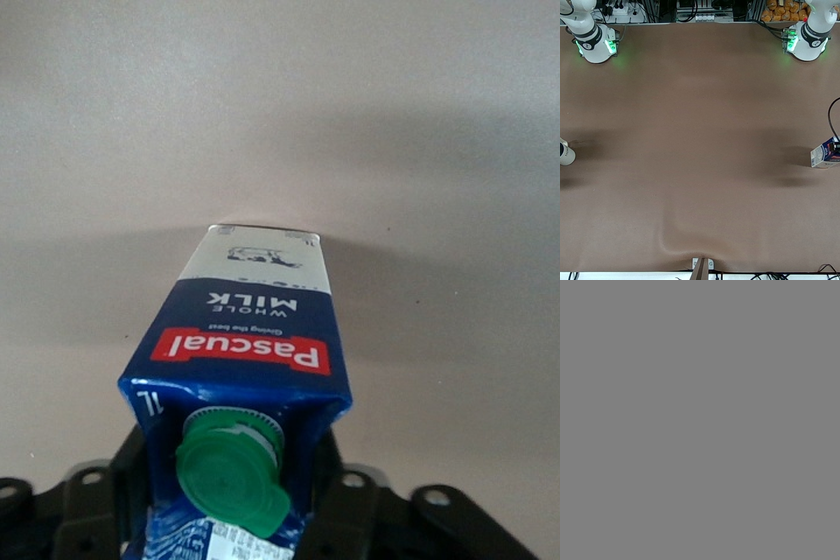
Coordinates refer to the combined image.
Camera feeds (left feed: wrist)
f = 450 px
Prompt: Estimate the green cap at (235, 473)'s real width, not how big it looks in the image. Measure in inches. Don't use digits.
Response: one inch

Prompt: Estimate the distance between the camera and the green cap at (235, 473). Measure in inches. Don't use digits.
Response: five inches

